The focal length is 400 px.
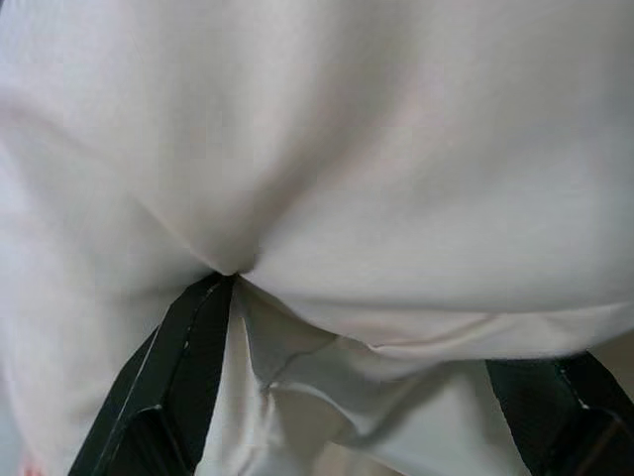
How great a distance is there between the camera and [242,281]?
0.095 m

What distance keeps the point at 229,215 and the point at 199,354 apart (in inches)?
1.15

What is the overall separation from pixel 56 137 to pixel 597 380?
0.102 m

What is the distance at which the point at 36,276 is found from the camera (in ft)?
0.303

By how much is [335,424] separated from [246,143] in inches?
3.40

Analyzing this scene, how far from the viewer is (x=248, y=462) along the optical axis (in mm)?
115

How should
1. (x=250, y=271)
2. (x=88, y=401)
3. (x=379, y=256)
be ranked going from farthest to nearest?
(x=88, y=401) > (x=250, y=271) > (x=379, y=256)

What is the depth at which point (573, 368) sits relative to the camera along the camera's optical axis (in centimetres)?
6.9

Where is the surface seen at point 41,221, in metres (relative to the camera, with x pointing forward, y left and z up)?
(0.084, 0.058, 0.002)

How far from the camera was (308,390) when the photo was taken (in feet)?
0.344

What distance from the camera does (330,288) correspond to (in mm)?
74

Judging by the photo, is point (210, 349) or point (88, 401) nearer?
point (210, 349)

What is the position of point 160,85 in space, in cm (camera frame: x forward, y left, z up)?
(6.1, 2.3, 2.2)

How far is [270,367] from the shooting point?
0.103 meters

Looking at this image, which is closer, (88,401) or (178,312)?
(178,312)

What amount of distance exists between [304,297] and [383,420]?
0.175ft

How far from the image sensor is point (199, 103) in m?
0.061

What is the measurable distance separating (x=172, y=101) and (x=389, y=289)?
4.5 cm

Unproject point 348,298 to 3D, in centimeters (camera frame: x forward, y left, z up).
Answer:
(7.4, -0.6, -1.2)

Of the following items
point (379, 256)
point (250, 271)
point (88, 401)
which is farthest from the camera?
point (88, 401)

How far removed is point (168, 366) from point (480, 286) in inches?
2.16

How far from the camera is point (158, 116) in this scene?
2.46 inches

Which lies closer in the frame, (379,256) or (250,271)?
(379,256)
